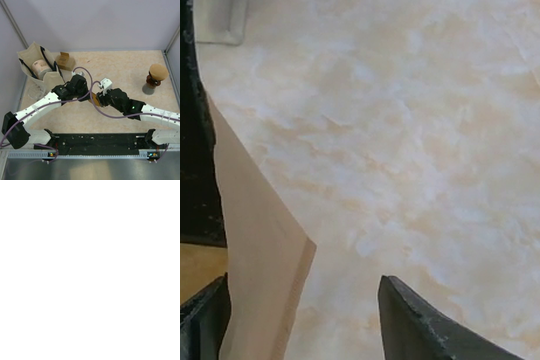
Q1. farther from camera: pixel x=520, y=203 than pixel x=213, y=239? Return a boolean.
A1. true

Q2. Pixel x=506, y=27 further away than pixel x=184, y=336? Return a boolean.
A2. true

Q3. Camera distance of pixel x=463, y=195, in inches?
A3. 14.2

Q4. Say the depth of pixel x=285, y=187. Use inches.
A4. 13.8

